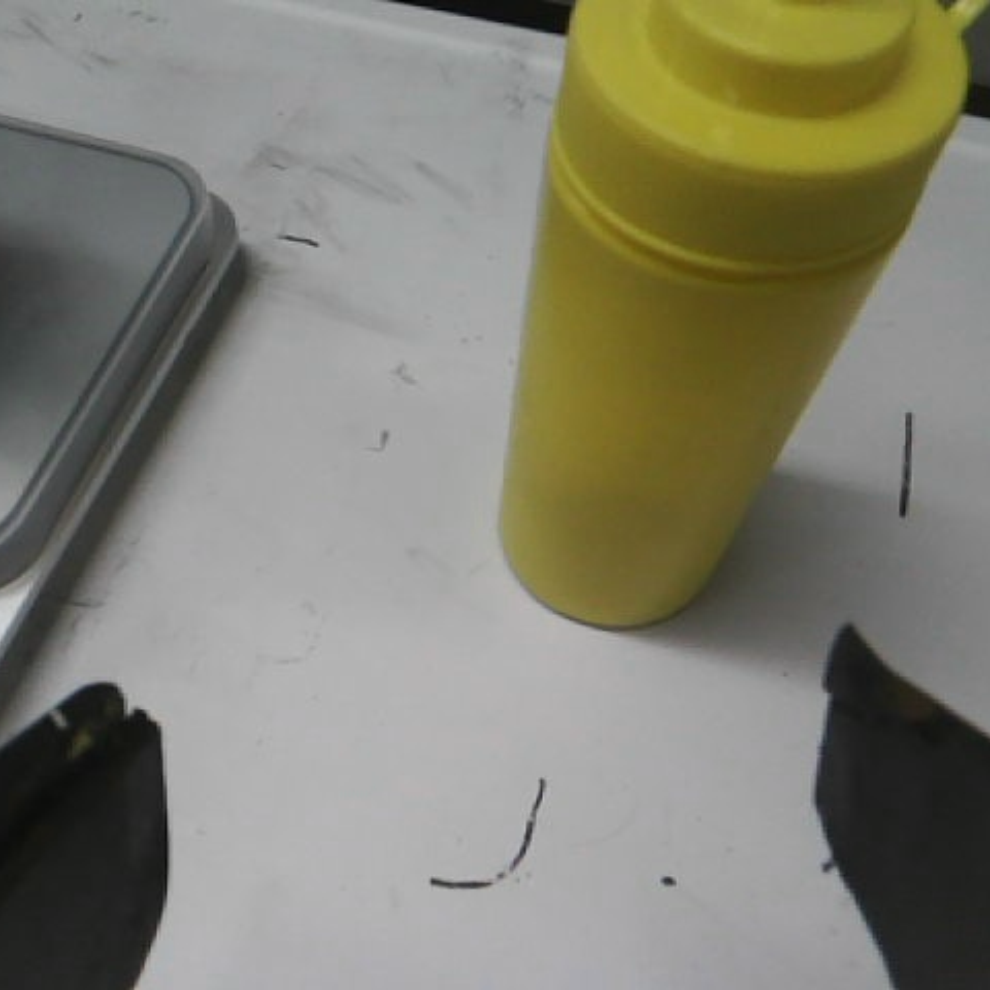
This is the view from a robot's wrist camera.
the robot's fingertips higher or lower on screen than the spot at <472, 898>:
Higher.
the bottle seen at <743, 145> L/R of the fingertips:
Right.
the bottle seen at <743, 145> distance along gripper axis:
5 cm.
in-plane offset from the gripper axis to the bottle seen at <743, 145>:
4 cm right, 6 cm up.
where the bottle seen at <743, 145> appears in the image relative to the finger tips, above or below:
Above.
